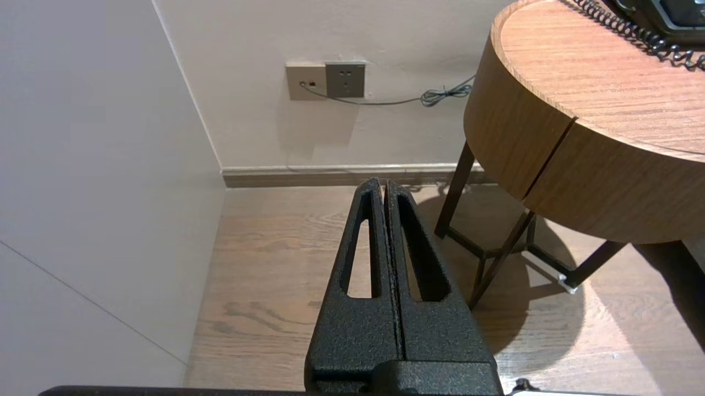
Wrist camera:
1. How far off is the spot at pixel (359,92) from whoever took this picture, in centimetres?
About 81.5 centimetres.
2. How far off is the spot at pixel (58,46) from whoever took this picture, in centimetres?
About 43.6 centimetres.
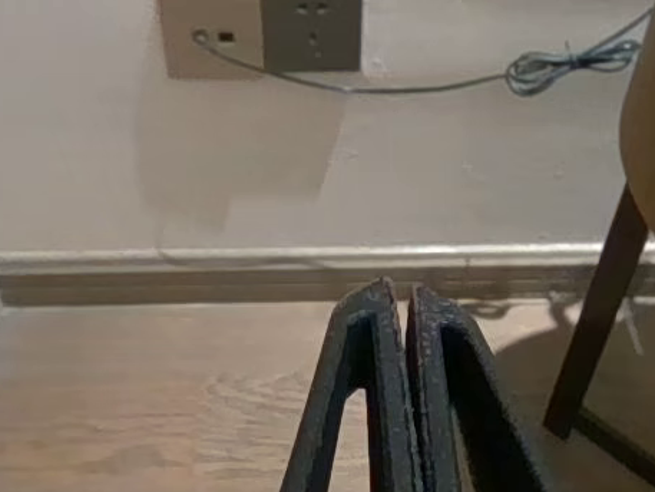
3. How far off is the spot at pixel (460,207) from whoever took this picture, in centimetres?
About 98.5 centimetres.
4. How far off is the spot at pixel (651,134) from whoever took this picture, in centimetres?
About 54.8 centimetres.
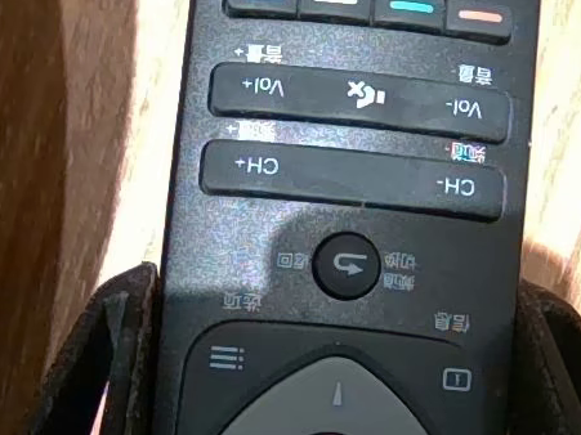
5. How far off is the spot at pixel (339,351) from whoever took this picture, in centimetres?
About 8.8 centimetres.
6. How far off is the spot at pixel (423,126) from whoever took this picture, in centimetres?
About 9.4 centimetres.
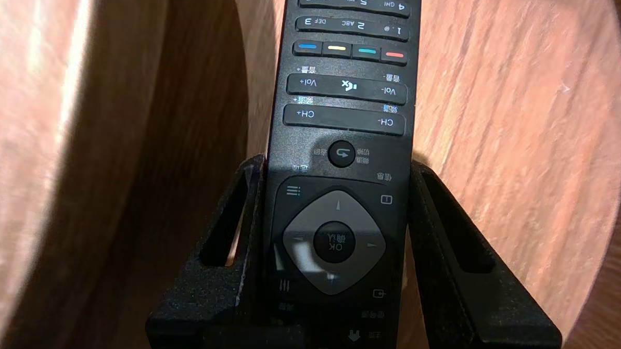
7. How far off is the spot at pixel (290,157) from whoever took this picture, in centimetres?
About 9.1 centimetres.
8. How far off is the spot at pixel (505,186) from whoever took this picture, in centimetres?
About 14.9 centimetres.
